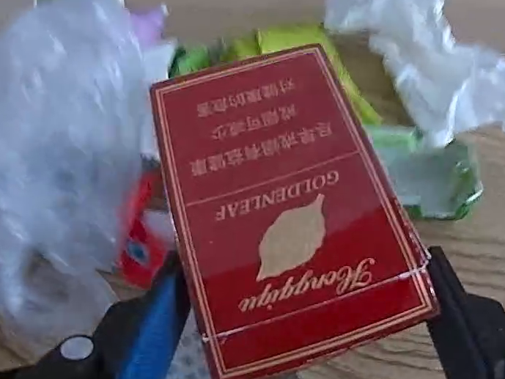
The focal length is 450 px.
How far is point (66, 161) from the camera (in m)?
0.141
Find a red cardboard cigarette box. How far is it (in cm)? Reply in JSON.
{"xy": [282, 211], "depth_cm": 10.9}
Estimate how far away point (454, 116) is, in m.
0.199
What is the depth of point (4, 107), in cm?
14.1
